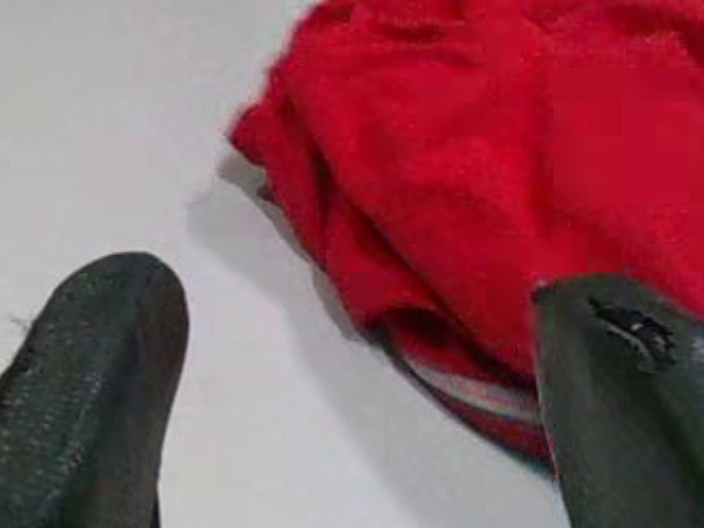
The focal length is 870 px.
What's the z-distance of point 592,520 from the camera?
8.6 centimetres
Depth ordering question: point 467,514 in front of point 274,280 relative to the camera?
Yes
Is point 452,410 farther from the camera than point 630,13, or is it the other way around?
Point 630,13
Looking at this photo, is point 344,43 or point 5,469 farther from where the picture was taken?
Point 344,43
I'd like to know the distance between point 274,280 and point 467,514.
12.5 centimetres
